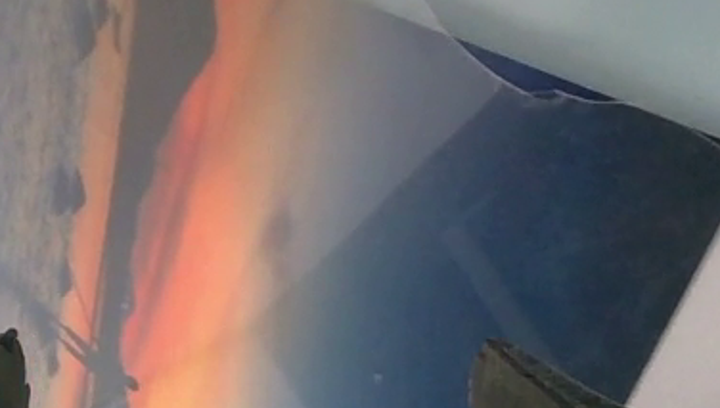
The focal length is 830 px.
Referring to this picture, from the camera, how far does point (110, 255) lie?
0.28 m

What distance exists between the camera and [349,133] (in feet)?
0.69

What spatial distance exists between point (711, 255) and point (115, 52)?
0.18 m

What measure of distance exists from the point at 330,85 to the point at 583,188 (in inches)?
2.66

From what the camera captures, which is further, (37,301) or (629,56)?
(37,301)

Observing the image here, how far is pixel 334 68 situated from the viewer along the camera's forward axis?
0.21 m

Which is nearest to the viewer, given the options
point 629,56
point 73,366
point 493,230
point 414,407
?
point 629,56

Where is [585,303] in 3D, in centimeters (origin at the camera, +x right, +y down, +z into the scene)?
(4.8, 2.2, 18.5)

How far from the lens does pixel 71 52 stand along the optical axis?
0.27 metres

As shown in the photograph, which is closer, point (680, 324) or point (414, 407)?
point (680, 324)

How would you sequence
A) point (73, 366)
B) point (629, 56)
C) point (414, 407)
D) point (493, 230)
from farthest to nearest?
point (73, 366) → point (414, 407) → point (493, 230) → point (629, 56)

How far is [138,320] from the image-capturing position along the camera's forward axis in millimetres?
279

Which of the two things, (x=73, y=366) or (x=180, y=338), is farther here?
(x=73, y=366)

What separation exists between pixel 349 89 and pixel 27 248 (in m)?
0.17

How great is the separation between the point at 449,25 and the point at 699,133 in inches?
2.24

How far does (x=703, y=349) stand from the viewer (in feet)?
0.56

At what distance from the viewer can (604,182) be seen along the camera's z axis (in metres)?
0.18

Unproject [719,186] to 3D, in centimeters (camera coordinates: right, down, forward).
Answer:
(6.7, -0.3, 16.4)

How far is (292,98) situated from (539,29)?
6.8 cm

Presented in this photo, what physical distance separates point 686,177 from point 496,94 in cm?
4.2

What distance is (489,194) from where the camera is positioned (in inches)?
7.55

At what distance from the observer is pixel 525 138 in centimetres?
18.4

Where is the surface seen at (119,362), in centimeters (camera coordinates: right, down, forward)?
(-8.8, 5.8, 29.2)
